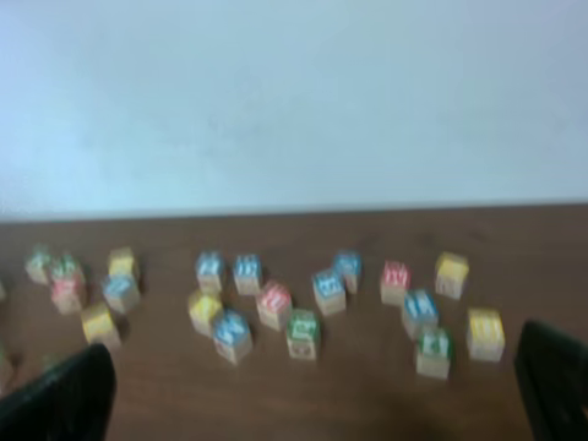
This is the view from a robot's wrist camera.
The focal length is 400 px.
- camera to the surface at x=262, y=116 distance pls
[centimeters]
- About 58.3 cm.
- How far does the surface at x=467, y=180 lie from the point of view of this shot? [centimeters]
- That's 60.9 cm.
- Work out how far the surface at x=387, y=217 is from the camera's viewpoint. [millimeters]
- 626 mm, roughly.
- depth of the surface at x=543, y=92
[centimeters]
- The surface at x=543, y=92 sits about 52.6 cm away.
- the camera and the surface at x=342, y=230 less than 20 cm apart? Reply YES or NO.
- NO
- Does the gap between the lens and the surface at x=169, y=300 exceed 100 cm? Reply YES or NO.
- NO
